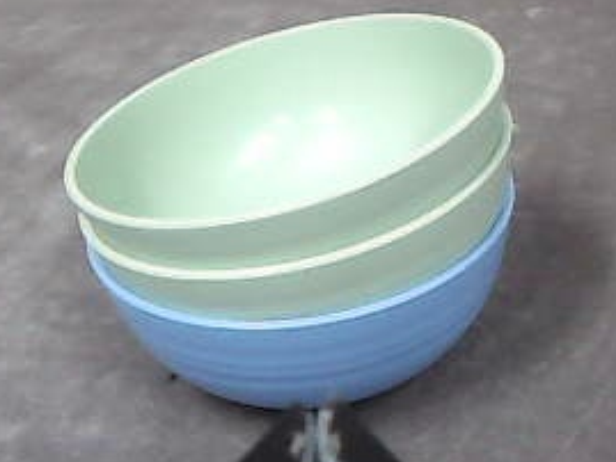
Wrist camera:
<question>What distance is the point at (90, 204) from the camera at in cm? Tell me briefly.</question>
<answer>About 28.5 cm.</answer>
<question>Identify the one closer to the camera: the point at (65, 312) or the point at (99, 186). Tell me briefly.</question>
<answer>The point at (99, 186), it seems.</answer>
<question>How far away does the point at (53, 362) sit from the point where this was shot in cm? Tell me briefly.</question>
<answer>Maybe 36.3 cm.</answer>
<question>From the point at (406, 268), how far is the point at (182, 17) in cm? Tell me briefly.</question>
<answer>~41.5 cm</answer>
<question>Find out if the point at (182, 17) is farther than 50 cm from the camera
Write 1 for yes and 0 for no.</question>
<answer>1</answer>
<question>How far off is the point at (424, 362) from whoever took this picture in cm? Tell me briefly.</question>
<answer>The point at (424, 362) sits about 30.1 cm away.</answer>
